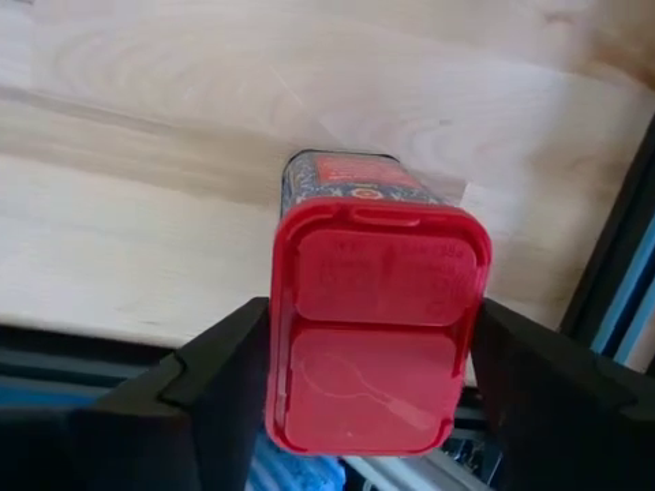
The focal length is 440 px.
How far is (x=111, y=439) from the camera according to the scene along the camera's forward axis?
0.04 m

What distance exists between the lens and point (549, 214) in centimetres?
18.0

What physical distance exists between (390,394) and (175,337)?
11.6 centimetres

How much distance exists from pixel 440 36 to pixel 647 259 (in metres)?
0.12

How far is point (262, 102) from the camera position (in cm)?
15.6

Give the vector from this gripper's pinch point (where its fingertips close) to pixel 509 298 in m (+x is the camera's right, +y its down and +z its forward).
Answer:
(0.068, 0.005, 0.085)

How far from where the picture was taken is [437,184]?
0.564ft

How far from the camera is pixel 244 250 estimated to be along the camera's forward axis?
0.18m

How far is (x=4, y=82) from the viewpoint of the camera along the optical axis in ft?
0.48

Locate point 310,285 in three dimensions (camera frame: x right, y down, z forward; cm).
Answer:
(-0.4, 0.8, 9.4)

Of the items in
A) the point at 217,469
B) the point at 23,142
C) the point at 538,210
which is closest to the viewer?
the point at 217,469

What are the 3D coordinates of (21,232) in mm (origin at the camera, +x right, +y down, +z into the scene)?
(-115, -5, 167)

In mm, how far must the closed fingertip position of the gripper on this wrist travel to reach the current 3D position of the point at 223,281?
90

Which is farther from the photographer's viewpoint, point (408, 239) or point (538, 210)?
point (538, 210)

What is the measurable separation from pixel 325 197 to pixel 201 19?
0.300ft

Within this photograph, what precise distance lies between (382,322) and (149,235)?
0.11m

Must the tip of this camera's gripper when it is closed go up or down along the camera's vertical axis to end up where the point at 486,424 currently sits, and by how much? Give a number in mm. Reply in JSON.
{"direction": "down", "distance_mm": 70}

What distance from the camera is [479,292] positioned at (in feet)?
0.32

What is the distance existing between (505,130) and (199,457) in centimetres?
15.3

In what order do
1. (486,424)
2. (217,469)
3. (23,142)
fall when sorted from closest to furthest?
(217,469) → (23,142) → (486,424)

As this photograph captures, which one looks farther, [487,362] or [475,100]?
[475,100]

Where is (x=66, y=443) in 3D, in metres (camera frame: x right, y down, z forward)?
(-0.020, 0.015, 0.035)

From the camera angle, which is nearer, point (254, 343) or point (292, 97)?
point (254, 343)

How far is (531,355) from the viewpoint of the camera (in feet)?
0.25

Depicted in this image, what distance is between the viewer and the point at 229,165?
163 millimetres

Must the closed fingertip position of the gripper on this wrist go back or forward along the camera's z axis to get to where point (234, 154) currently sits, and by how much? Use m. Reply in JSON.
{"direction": "forward", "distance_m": 0.053}

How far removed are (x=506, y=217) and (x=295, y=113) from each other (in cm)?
9.4
